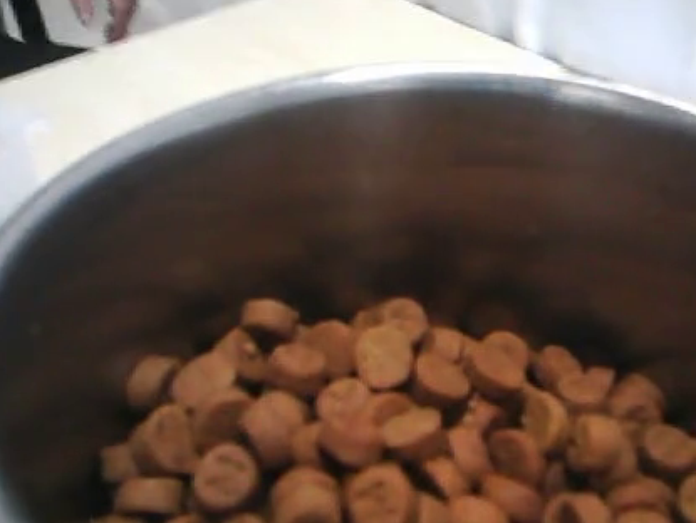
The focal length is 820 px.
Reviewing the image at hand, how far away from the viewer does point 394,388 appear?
0.339 feet

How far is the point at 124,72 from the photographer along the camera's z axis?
2.227 ft

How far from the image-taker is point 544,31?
23.47 inches

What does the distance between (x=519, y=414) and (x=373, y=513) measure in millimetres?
30

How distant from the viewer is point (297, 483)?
0.08 m

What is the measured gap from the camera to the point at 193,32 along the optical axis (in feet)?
2.41

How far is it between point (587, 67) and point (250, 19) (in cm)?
32.7

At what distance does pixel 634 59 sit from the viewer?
1.725 ft

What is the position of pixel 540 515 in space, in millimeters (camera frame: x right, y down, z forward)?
(17, 23, 75)

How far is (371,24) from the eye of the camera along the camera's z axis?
0.71 m

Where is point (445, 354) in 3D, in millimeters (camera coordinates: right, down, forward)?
(13, 12, 109)

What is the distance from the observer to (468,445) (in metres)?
0.09

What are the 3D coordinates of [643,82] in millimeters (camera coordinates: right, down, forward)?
(193, -117, 526)

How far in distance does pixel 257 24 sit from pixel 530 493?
2.325 feet

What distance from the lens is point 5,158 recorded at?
22.8 centimetres
